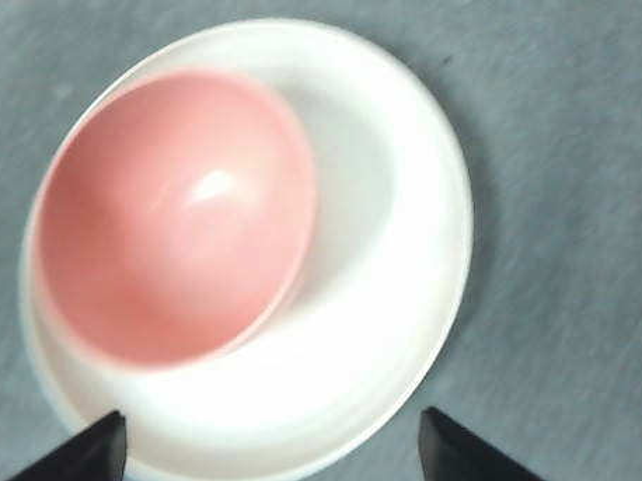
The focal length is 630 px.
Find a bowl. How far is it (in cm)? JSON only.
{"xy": [178, 218], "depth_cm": 30.4}
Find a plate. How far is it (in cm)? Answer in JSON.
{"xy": [386, 254], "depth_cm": 26.7}
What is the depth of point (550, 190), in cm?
25.9
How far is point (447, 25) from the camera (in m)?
0.287
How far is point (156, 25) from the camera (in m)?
0.333
